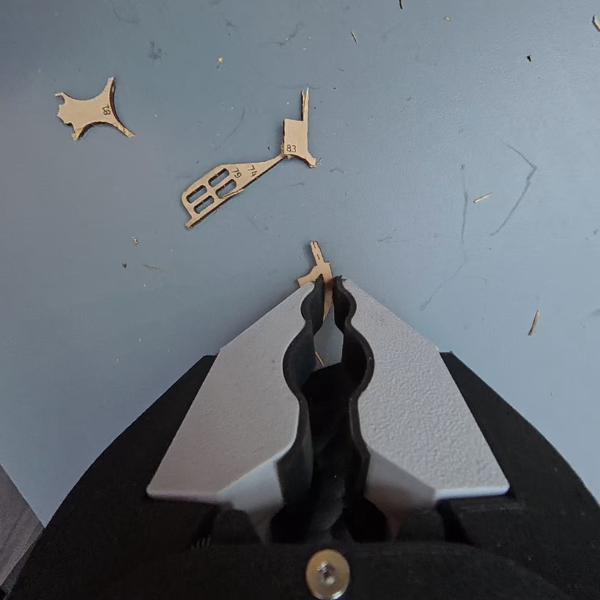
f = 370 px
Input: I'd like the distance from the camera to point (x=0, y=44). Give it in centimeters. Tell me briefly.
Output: Depth: 16.0 cm.
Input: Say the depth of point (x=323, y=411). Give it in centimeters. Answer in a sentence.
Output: The camera is 14.7 cm from point (x=323, y=411).
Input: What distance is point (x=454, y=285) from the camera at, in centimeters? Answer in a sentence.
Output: It's 15.2 cm away.
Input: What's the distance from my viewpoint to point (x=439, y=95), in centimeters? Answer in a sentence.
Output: Its depth is about 14.4 cm.
